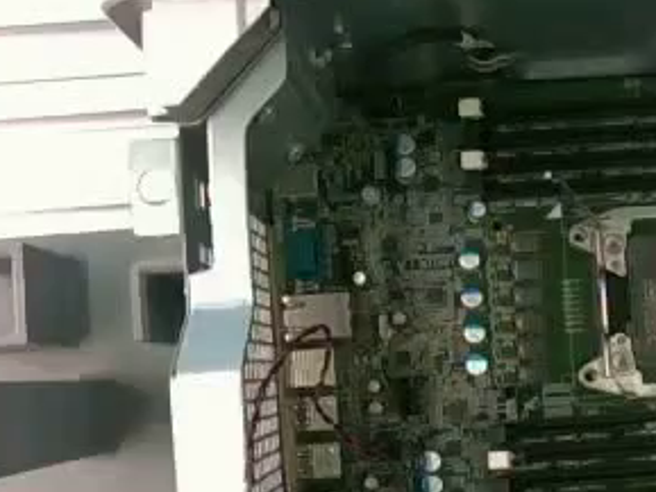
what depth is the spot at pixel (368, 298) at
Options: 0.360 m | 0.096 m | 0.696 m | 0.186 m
0.360 m
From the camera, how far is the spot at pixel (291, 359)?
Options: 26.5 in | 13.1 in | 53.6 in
13.1 in
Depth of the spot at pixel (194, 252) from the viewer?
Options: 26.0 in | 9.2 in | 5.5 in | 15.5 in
9.2 in
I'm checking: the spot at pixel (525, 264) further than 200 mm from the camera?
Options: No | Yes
Yes
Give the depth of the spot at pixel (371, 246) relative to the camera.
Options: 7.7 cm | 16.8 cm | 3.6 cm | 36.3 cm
36.3 cm
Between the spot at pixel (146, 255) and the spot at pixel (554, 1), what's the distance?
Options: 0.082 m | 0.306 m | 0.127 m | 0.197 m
0.197 m
